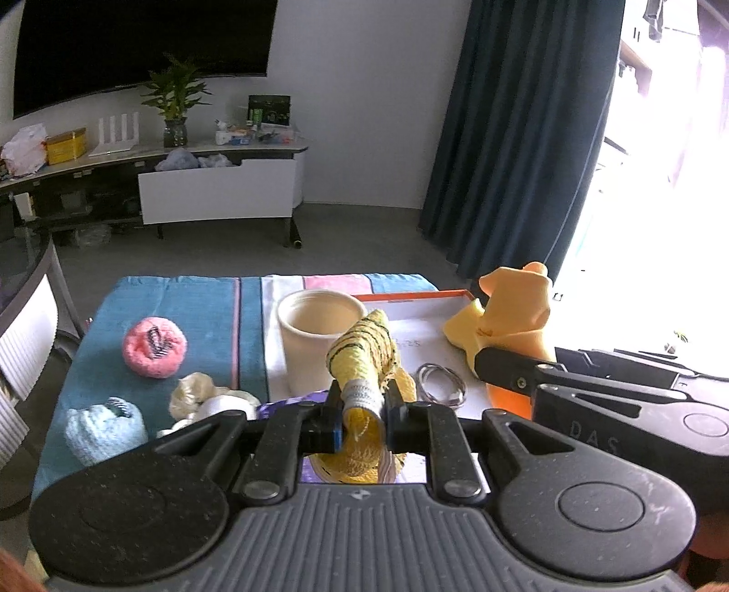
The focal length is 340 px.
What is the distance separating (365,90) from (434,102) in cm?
37.8

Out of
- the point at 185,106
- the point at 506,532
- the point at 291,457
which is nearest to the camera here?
the point at 506,532

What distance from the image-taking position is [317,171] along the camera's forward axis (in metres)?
1.625

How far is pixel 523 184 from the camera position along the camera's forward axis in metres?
1.047

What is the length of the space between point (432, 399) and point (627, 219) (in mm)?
2062

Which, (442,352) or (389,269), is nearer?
(442,352)

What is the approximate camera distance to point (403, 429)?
3.77 inches

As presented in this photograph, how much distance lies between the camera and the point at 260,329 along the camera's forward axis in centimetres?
45.3

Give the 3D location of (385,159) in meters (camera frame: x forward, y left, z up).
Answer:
(1.666, -0.117, 0.800)

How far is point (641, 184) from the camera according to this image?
148.6 cm

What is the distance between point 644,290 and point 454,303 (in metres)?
1.833

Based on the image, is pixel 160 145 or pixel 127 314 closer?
pixel 127 314

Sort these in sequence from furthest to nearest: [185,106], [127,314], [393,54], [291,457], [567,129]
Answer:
[393,54], [185,106], [567,129], [127,314], [291,457]

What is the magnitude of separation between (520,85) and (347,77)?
31.67 inches

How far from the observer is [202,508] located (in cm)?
4.9

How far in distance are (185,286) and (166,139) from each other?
1.052 m

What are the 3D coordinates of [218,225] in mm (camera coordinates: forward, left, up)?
(1517, 705, 418)

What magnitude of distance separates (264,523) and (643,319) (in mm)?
2229

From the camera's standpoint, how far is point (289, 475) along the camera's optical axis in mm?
64

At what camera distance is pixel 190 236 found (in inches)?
55.68

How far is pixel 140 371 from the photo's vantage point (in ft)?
1.057

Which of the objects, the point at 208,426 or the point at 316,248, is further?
the point at 316,248

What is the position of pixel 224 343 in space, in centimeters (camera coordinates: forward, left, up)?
(42.1, 18.2, -4.3)
